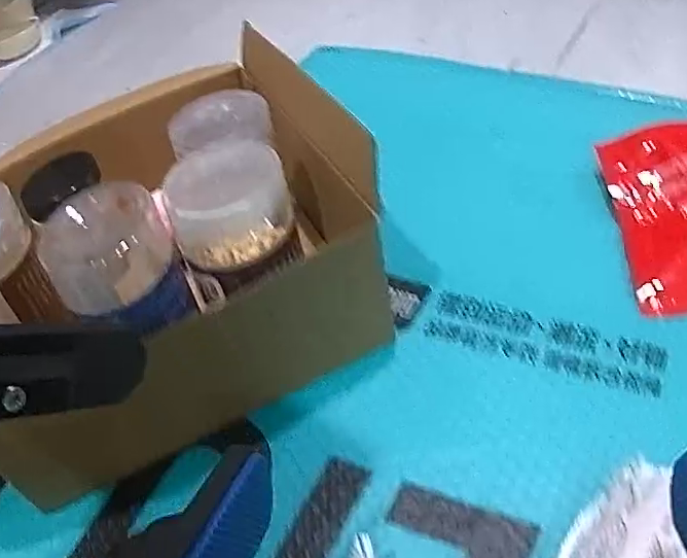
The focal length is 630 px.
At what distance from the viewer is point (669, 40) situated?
0.599 meters

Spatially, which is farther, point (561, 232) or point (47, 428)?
point (561, 232)

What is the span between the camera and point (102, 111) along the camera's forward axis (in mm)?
470

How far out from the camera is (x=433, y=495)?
28.2 centimetres

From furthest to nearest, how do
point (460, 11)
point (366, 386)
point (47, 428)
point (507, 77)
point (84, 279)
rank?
point (460, 11), point (507, 77), point (366, 386), point (47, 428), point (84, 279)

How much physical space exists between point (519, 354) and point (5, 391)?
27.5 cm

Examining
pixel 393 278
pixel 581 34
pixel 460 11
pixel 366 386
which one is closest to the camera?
pixel 366 386

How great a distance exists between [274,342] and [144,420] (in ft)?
0.250

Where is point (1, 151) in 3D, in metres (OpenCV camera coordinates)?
(-0.406, -0.143, 0.652)

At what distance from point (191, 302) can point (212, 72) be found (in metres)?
0.231

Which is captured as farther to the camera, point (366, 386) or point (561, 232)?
point (561, 232)

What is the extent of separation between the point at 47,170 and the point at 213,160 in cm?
17.1

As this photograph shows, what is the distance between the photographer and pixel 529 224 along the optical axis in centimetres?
40.3

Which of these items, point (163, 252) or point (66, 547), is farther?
point (66, 547)

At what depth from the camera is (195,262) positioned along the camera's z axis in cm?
28.2

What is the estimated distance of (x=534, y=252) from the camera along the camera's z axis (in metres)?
0.383

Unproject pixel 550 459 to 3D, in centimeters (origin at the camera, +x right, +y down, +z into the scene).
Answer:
(9.7, 8.7, 28.2)

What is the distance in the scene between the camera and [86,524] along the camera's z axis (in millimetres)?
300

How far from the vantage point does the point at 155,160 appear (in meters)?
0.465

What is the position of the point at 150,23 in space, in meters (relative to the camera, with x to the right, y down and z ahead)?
(-0.301, -0.373, 0.862)

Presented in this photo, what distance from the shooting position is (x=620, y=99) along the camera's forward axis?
19.47 inches

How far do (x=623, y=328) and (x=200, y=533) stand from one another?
0.300 m

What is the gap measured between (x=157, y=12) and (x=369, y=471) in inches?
33.06
